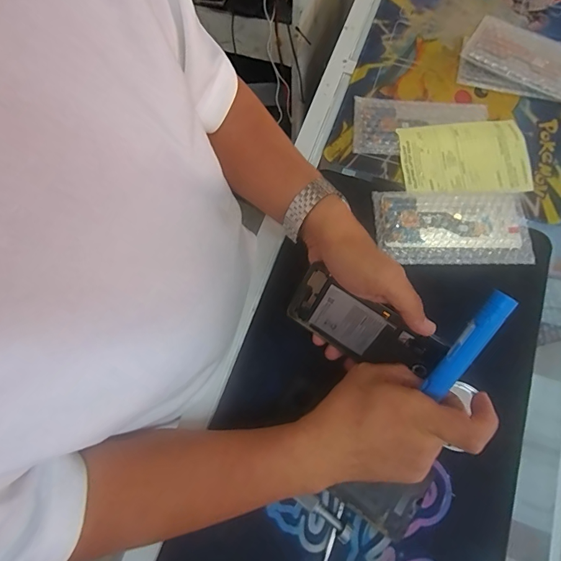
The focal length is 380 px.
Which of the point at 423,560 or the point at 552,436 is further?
the point at 552,436

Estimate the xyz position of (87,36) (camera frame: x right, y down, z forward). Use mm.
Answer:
(-103, -130, 204)

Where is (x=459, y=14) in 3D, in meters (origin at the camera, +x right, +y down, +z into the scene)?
(0.266, -0.395, 0.569)

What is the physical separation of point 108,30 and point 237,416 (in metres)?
0.34

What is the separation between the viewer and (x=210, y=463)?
313 mm

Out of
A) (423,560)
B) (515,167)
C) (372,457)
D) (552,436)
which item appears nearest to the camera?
(372,457)

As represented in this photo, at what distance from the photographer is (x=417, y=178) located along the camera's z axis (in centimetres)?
47.6

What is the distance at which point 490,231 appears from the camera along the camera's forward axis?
0.45m

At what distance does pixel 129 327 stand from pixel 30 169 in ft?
0.40

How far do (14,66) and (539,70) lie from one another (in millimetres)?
601

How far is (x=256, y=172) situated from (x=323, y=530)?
346 mm

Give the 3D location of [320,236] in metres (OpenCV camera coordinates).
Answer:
(0.035, -0.038, 0.335)

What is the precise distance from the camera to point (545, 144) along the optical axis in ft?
1.62

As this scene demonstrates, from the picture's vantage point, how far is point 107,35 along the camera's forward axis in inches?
8.40

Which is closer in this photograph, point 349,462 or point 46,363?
point 46,363

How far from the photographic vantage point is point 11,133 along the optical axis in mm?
178

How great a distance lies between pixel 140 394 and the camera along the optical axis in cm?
29.7

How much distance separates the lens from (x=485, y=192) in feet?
1.53

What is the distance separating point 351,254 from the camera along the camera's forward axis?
1.029 feet

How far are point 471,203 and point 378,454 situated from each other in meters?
0.32

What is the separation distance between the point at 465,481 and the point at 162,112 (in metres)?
0.42

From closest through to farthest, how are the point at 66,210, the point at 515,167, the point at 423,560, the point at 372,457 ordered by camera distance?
1. the point at 66,210
2. the point at 372,457
3. the point at 423,560
4. the point at 515,167
